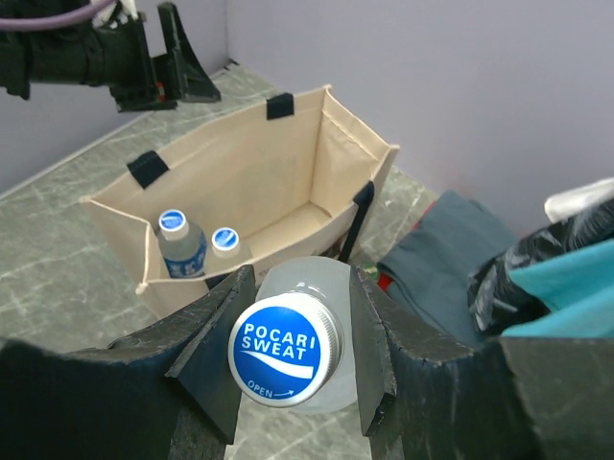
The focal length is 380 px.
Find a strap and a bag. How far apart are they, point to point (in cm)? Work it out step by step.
Strap: at (148, 167), depth ≈ 41.2 cm
Bag: at (289, 170), depth ≈ 59.2 cm
Gap across the image ≈ 14.5 cm
Depth gap = 59.2 - 41.2 = 18.0 cm
Distance = √(gap across the image² + depth gap²) = √(14.5² + 18.0²) = 23.1 cm
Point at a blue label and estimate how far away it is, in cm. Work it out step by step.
Position in the image: (275, 352)
Opposite edges: (276, 307), (276, 399)
Size in pixels = 399 - 307 = 92 px
Actual size ≈ 2.4 cm
Distance from the camera = focal length × actual size / size in pixels = 380 × 2.4 / 92 = 9.9 cm
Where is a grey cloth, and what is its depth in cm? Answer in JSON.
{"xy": [459, 235], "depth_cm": 64.1}
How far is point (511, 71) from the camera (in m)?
0.548
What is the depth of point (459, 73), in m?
0.599
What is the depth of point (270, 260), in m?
0.376
